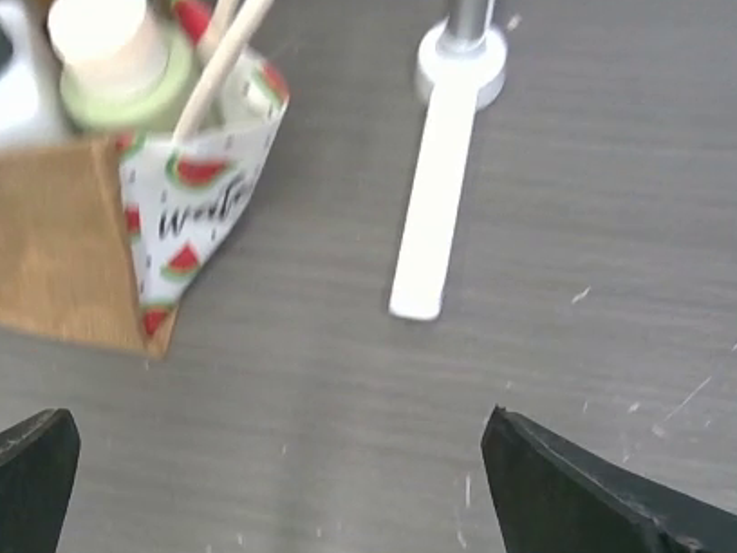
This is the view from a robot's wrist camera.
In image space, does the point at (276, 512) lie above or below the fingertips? Below.
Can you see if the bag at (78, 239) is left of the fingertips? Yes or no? yes
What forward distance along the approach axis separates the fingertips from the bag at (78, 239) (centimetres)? Approximately 20.8 centimeters.
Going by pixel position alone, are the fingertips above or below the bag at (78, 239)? Below.
